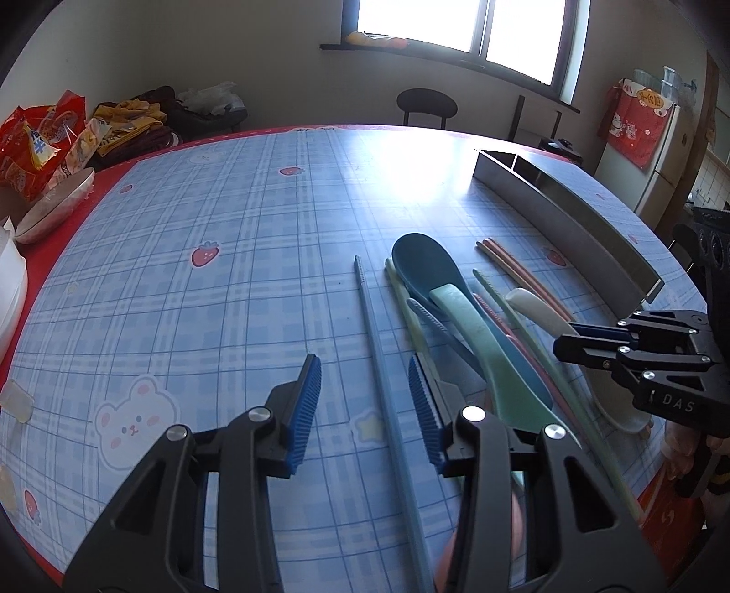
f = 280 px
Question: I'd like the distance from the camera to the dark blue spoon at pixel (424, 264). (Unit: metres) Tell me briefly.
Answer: Roughly 0.184 m.

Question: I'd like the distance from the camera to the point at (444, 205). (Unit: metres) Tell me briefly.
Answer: Roughly 0.275 m.

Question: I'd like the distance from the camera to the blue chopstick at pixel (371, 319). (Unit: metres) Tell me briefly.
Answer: Roughly 0.165 m.

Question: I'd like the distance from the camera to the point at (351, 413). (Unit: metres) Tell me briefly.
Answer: Roughly 0.130 m.

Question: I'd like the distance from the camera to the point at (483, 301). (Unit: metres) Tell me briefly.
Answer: Roughly 0.184 m.

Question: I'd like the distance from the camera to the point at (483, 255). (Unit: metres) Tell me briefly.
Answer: Roughly 0.224 m.

